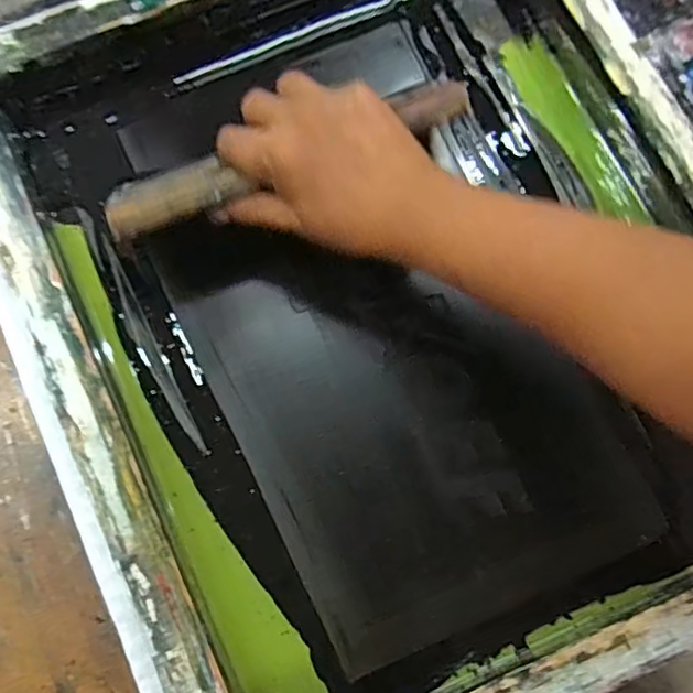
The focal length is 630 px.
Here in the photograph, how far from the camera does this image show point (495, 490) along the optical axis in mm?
410

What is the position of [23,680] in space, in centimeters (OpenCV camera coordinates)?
(-21.1, 21.9, 37.3)

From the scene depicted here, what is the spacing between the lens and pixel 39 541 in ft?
1.334

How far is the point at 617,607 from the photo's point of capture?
378 millimetres

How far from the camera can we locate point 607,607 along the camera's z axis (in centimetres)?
38.0

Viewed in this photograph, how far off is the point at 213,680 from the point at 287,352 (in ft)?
0.711

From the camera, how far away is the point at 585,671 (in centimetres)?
33.4

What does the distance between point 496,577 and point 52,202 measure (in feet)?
1.344

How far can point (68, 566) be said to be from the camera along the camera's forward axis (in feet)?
1.320

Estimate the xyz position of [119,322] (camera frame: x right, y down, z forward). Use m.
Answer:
(-0.159, -0.011, 0.445)

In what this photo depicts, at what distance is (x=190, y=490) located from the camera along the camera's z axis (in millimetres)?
403

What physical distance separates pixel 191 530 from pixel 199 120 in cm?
30.6

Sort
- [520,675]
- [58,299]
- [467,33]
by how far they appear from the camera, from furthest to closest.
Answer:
[467,33], [58,299], [520,675]

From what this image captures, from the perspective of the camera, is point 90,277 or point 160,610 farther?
point 90,277

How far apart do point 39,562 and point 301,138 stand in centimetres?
32.0

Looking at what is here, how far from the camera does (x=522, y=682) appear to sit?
1.090 ft

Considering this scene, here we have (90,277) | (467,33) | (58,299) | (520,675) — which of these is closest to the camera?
(520,675)

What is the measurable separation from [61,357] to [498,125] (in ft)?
1.178

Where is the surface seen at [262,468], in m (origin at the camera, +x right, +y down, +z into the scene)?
(-0.056, 0.085, 0.409)

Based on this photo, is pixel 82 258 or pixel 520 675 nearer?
pixel 520 675

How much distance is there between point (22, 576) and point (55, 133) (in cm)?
31.5

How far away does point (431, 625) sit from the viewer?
38.0cm

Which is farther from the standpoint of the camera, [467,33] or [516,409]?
[467,33]
